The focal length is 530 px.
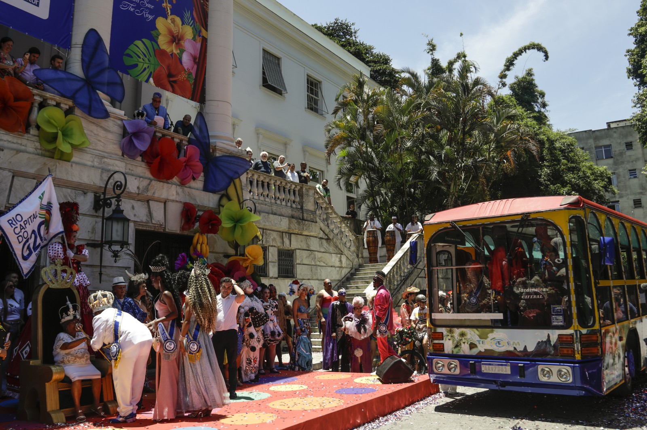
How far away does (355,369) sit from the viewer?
35.7 feet

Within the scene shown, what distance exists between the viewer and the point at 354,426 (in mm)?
7031

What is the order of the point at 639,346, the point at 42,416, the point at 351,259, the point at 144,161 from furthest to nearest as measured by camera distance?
1. the point at 351,259
2. the point at 144,161
3. the point at 639,346
4. the point at 42,416

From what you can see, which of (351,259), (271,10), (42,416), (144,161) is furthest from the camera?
(271,10)

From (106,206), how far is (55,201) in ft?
7.44

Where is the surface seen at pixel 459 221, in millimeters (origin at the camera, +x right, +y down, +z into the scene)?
(2137, 104, 8281)

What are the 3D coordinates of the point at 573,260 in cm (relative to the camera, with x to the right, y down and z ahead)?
(340, 61, 718)

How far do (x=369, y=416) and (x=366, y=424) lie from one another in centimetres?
15

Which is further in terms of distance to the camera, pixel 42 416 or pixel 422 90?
pixel 422 90

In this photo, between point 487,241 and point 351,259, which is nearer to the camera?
point 487,241

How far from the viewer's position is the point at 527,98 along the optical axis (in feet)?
137

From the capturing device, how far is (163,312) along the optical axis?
6773mm

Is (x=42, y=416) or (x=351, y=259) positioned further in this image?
(x=351, y=259)

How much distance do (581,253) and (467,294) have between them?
5.59 feet

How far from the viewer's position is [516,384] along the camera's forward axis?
23.6 feet

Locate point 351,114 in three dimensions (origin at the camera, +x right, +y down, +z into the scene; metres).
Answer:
(1.28, -4.61, 24.38)

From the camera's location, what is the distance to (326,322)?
36.6 ft

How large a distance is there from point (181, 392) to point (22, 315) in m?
4.04

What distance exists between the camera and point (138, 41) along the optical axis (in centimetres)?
1219

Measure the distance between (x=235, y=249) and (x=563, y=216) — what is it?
8451 mm

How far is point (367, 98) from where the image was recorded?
2455 cm

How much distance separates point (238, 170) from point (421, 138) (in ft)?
41.9

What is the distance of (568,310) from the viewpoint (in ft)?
23.2
